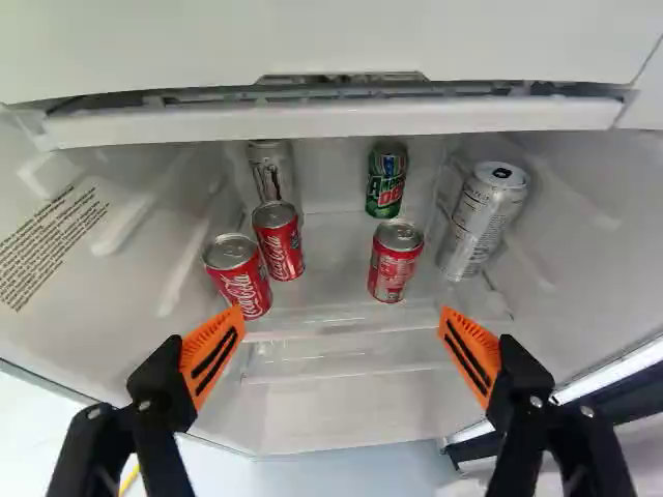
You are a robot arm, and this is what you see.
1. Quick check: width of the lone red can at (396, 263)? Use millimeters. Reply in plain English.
I'd say 52 mm.
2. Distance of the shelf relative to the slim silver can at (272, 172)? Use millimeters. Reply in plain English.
roughly 311 mm
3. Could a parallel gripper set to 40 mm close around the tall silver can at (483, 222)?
No
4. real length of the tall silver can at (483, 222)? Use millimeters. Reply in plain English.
around 159 mm
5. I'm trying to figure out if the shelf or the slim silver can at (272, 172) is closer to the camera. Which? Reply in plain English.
The slim silver can, it seems.
